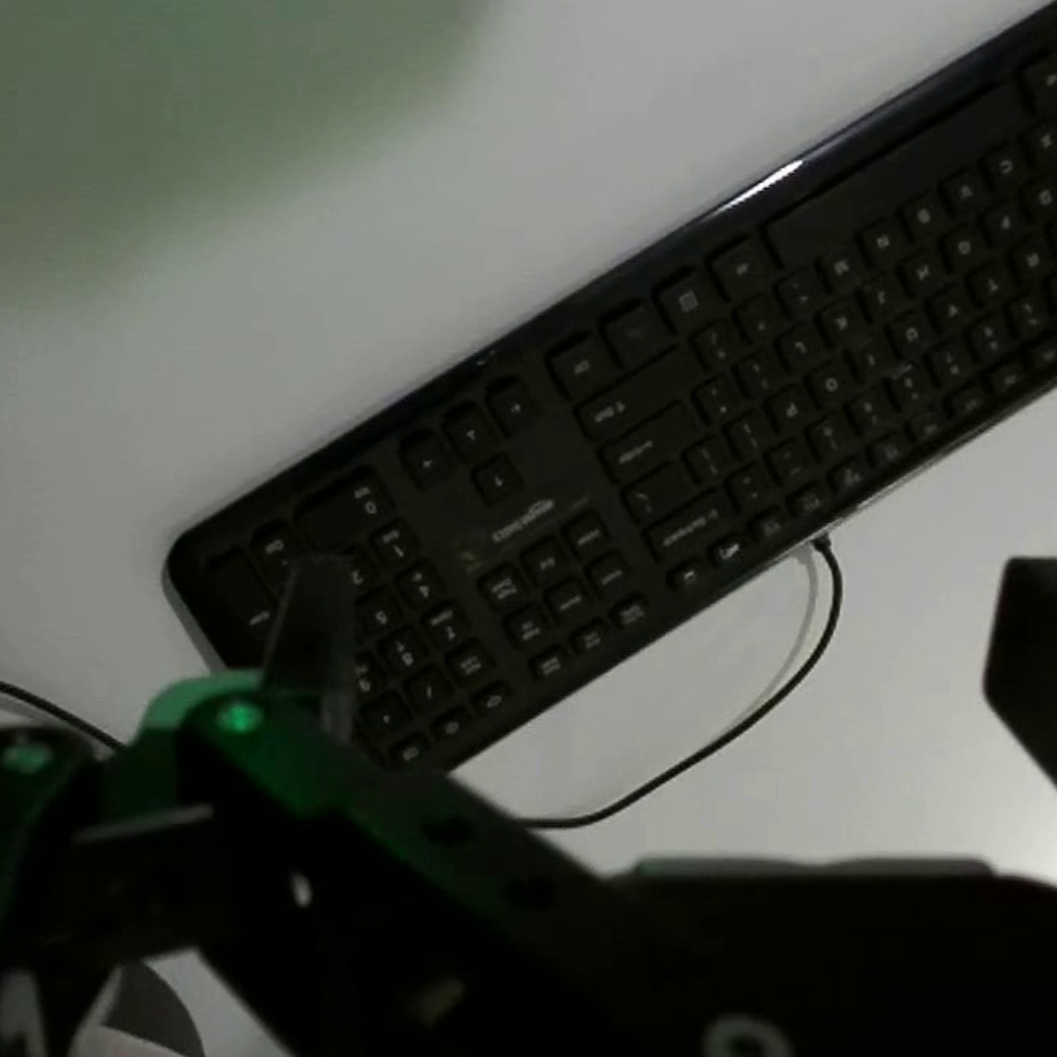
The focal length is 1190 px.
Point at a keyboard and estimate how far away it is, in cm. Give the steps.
Position in the image: (636, 452)
Edges: (646, 250), (821, 532)
Size in the image = sqrt((821 - 646)^2 + (532 - 250)^2) = 332 px
Actual size: about 13.5 cm
Distance = focal length * actual size / size in the image = 1190 * 13.5 / 332 = 48.4 cm
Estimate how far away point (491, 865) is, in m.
0.087
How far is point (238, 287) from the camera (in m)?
0.425
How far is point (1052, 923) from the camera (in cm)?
9.0
